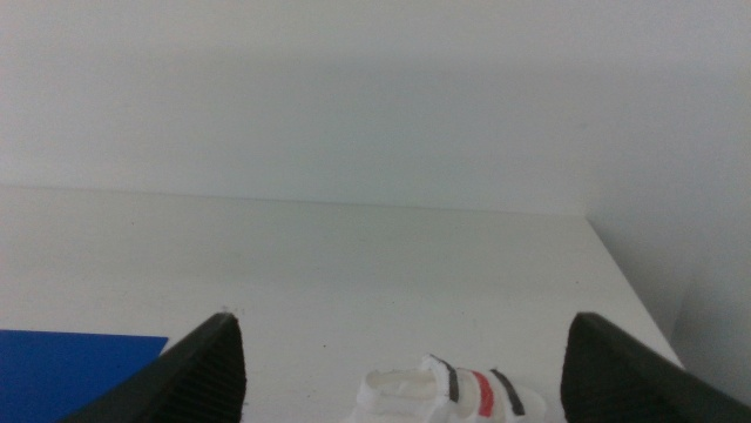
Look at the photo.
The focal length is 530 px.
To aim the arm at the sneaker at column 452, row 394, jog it 36mm right and 118mm down.
